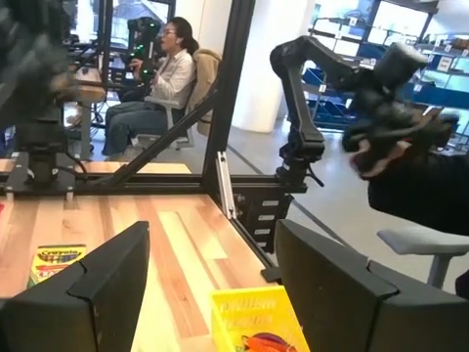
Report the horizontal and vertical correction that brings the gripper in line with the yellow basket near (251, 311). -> 6.8 cm to the right / 23.2 cm down
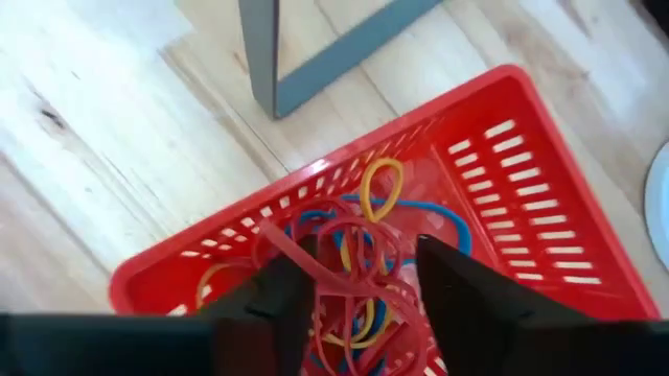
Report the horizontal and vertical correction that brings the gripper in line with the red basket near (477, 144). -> 5.3 cm to the right / 2.1 cm up
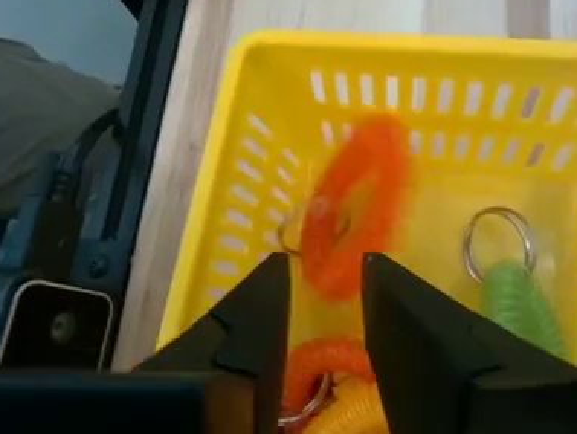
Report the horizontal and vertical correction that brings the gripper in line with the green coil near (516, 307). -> 5.3 cm to the right / 2.0 cm down
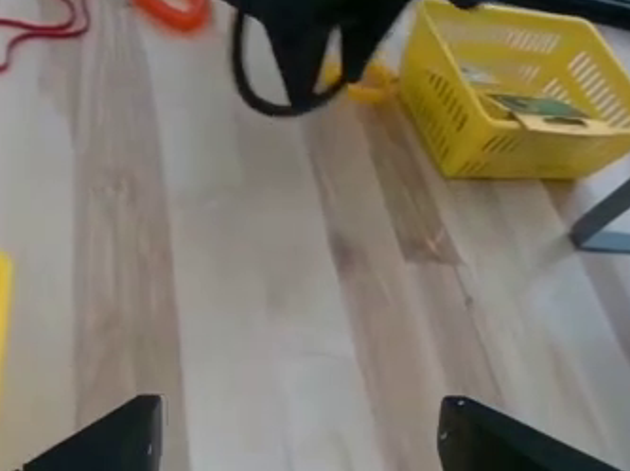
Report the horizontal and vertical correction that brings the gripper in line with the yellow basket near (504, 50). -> 17.3 cm to the right / 7.9 cm up
